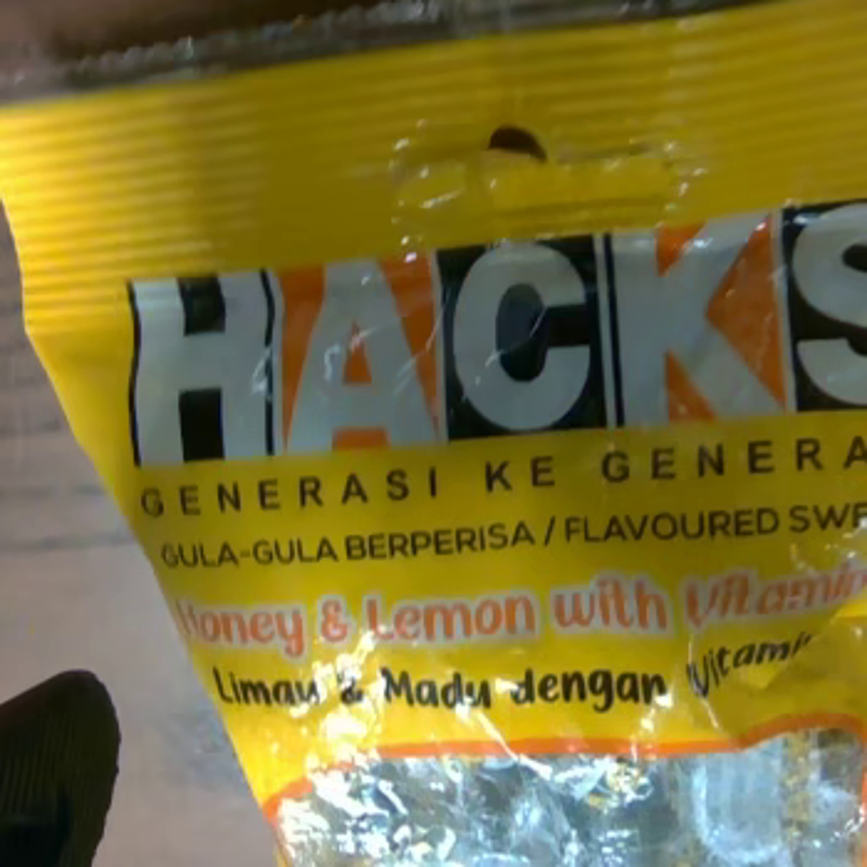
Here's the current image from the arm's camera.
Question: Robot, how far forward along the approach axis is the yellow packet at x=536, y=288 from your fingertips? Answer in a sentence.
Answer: Only counting the approach direction, the yellow packet at x=536, y=288 is forward of the fingertip plane by 13 mm.

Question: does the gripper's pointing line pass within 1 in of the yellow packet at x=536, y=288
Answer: nope

